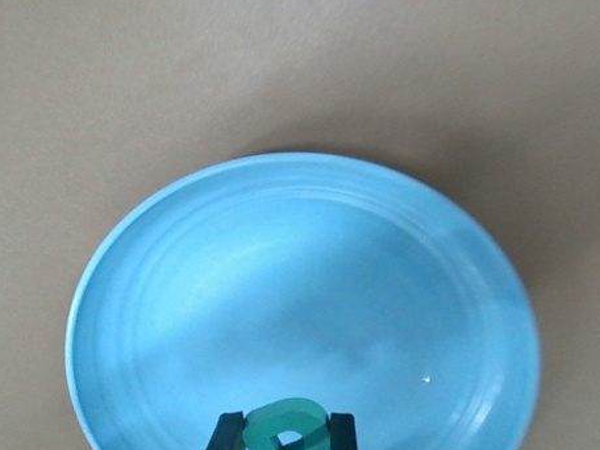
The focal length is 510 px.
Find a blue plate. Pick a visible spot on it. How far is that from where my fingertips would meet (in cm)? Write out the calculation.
Where the fingertips would meet: pixel (285, 443), depth ≈ 16.4 cm
Blue plate: pixel (323, 278), depth ≈ 21.8 cm
Ahead = object depth - fingertip depth = 21.8 - 16.4 = 5.4 cm
Right of the fingertips ≈ 1.3 cm
Down from the fingertips ≈ -5.0 cm
Total distance = sqrt(ahead^2 + right^2 + down^2) = sqrt(5.4^2 + 1.3^2 + (-5.0)^2) = 7.5 cm
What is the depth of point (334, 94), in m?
0.201
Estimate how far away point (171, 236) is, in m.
0.206
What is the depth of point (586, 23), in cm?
19.2
